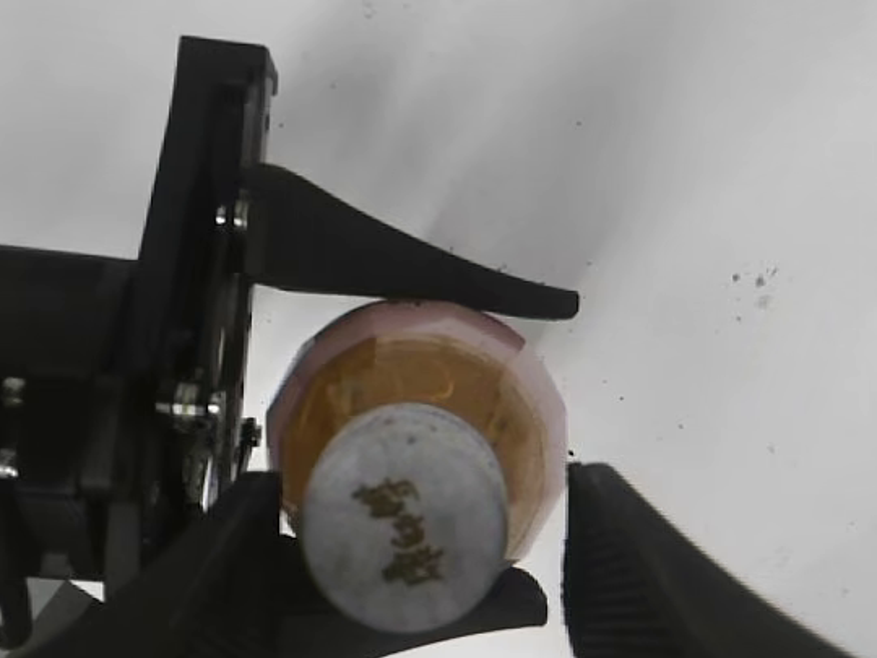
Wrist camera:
* **fingertip-to-small light-grey ribbed plastic cap at (405, 514) lateral offset:** 0.003 m left
